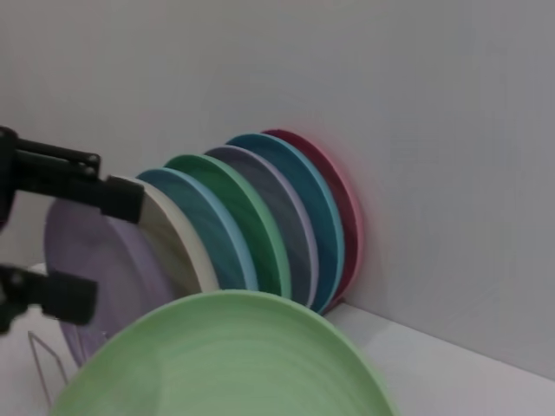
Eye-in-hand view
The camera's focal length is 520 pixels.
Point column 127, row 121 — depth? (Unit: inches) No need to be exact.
~26 in
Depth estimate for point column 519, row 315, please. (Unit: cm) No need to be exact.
~44 cm
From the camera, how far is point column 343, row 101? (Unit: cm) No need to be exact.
~46 cm
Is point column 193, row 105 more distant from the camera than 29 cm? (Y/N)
Y
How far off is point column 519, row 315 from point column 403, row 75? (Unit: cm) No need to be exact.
~22 cm
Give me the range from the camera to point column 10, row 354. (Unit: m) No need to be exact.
~0.58 m
